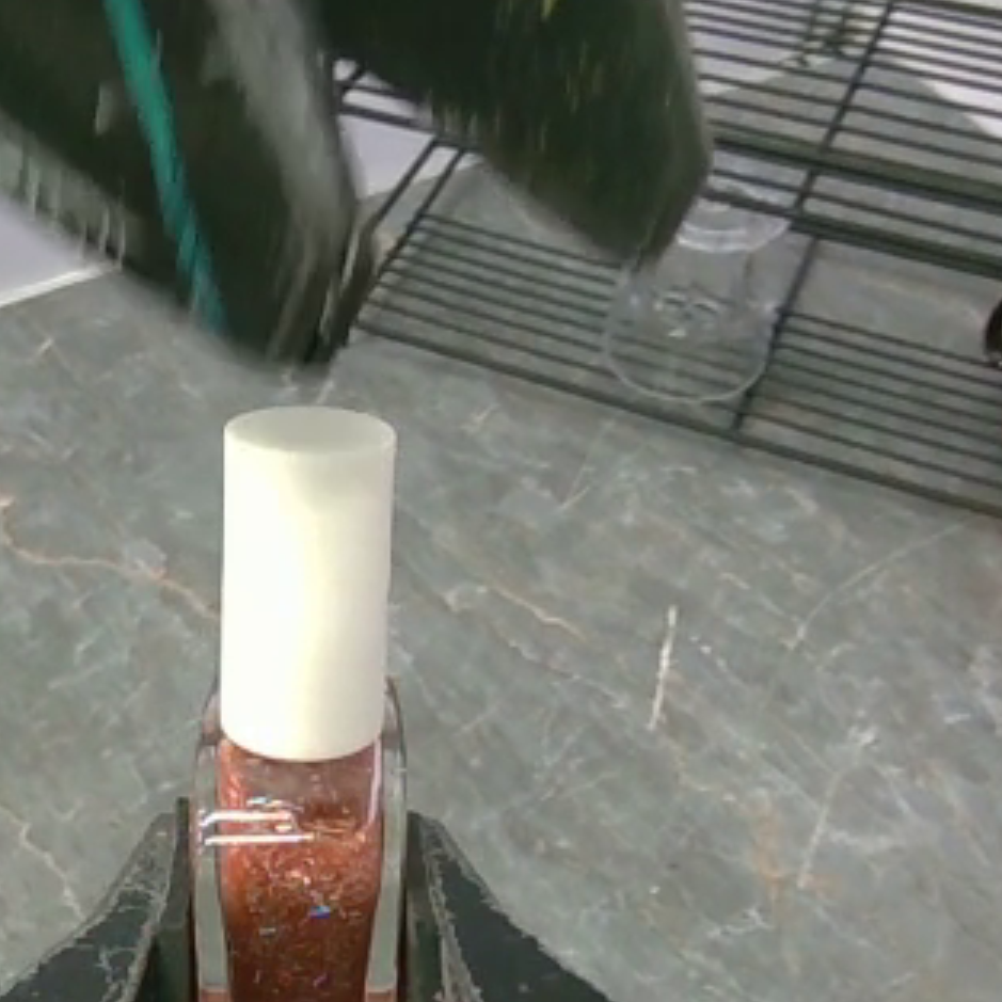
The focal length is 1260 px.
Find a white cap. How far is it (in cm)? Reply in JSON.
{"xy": [305, 468], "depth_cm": 10.5}
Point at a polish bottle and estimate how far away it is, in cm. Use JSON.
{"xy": [299, 766], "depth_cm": 11.5}
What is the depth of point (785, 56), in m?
0.825
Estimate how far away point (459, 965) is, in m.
0.107
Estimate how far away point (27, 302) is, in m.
0.713
